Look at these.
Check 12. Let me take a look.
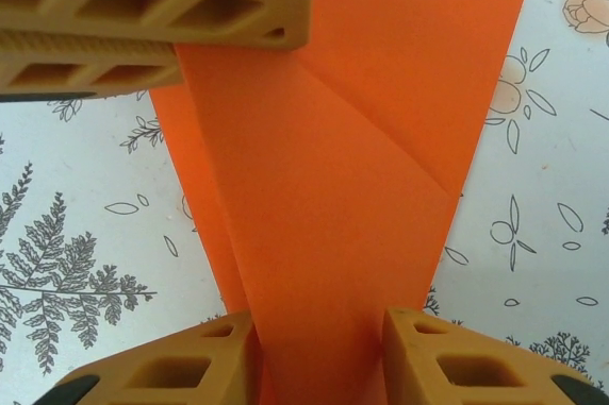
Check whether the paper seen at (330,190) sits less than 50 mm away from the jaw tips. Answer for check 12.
yes
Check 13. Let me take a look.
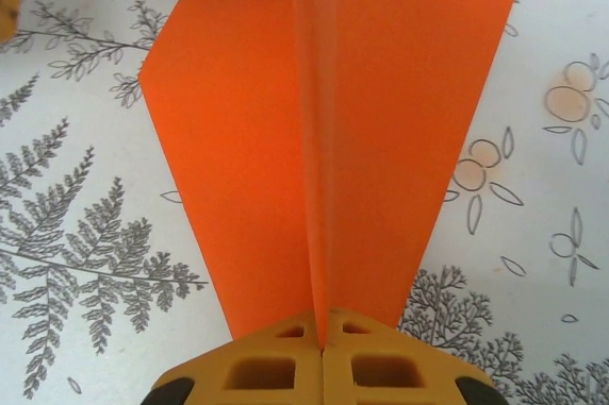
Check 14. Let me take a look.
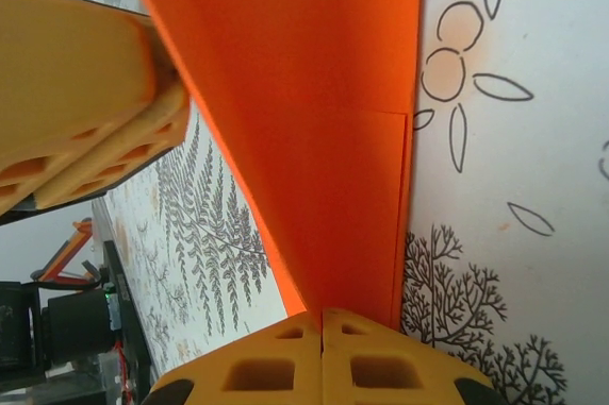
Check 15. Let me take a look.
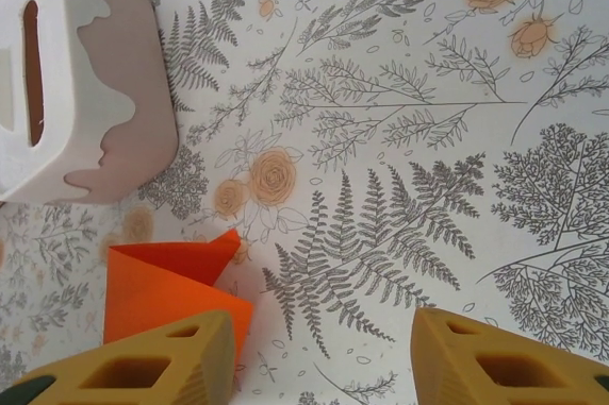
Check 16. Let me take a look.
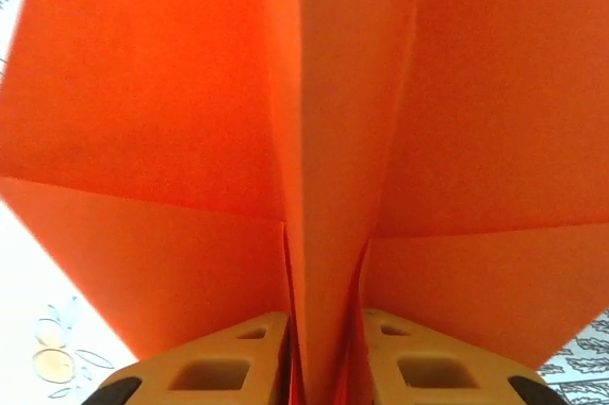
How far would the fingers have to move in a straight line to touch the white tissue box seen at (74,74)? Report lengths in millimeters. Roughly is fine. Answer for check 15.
264 mm
